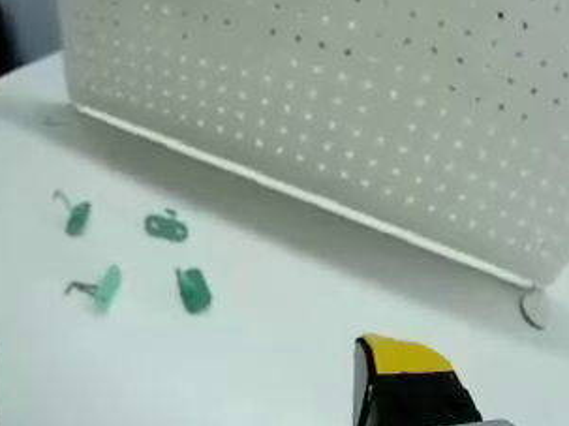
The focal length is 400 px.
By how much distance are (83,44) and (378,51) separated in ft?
1.265

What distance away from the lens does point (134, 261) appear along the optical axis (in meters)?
0.351

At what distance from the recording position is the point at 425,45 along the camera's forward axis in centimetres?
31.7

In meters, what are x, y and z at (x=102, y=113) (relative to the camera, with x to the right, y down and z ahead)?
(-0.260, -0.142, 0.517)

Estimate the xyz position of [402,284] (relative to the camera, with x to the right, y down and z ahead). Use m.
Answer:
(0.123, 0.074, 0.392)

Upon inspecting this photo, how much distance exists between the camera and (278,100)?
405 millimetres

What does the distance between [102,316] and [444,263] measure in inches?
13.84

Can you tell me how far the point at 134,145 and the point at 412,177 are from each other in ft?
1.131

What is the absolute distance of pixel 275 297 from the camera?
35.5cm

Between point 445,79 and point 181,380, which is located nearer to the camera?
point 181,380

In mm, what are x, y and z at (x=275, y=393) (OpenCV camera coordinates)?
(0, 138, 286)

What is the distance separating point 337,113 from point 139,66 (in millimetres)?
249

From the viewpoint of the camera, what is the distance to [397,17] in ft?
1.022

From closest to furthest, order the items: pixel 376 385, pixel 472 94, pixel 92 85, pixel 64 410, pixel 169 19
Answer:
pixel 376 385
pixel 64 410
pixel 472 94
pixel 169 19
pixel 92 85

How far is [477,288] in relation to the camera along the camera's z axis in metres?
0.402

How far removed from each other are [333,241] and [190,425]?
0.235m

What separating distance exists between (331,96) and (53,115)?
1.351ft

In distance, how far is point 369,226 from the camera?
0.448 m

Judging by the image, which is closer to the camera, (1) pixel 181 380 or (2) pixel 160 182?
(1) pixel 181 380

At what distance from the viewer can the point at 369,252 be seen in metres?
0.418

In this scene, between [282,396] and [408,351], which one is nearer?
[408,351]

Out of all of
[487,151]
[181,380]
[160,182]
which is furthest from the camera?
[160,182]

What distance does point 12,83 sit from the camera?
22.24 inches
